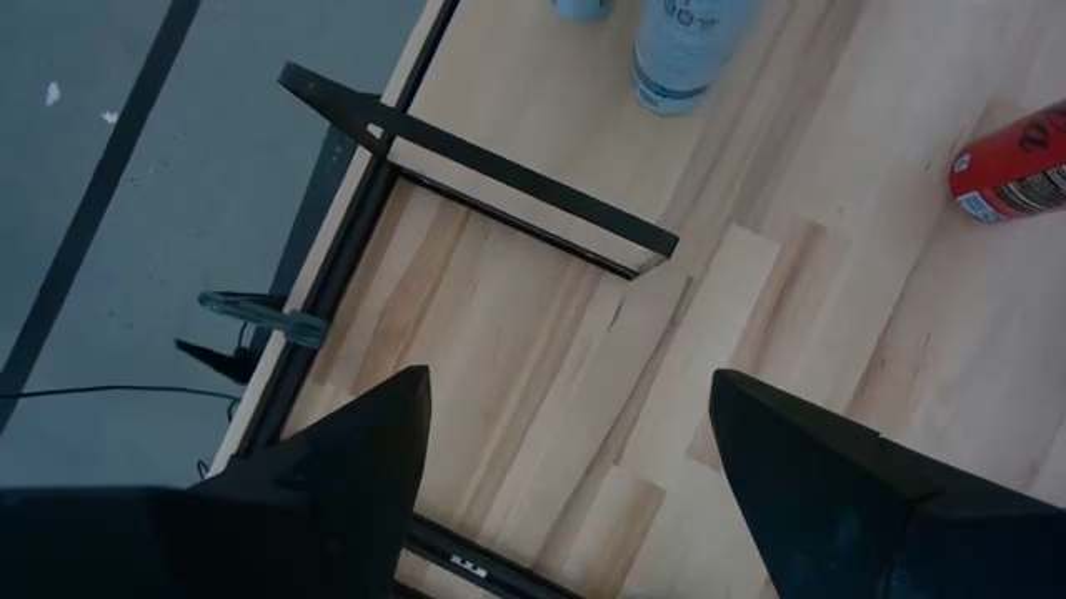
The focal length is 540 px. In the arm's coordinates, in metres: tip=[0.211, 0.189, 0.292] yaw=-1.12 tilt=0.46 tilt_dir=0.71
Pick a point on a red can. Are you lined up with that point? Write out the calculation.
Red can: pixel (1008, 173)
Where the gripper would land: (602, 367)
Gap right in the picture ≈ 0.258 m
Gap up in the picture ≈ 0.124 m
Picture right, in the arm's axes = (cos(yaw), sin(yaw)) = (cos(-1.12), sin(-1.12)) = (0.436, -0.900)
Picture up, in the arm's axes = (-sin(yaw), cos(yaw)) = (0.900, 0.436)
Move = gap right × picture right + gap up × picture up = 0.258 × (0.436, -0.900) + 0.124 × (0.900, 0.436) = (0.224, -0.178) m
Target = tip + move = (0.211, 0.189) + (0.224, -0.178) = (0.435, 0.011) m
Length of the move = √(0.224² + (-0.178)²) = 0.286 m
Lined up (within 0.02 m)? 0.286 ≥ 0.02, so no
